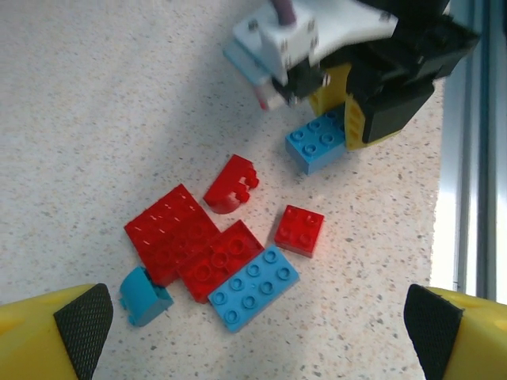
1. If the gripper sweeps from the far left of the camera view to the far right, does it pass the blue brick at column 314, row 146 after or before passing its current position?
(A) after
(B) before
A
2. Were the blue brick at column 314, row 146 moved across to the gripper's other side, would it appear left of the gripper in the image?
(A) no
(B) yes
B
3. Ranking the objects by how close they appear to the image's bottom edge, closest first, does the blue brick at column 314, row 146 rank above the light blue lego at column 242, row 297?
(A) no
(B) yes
A
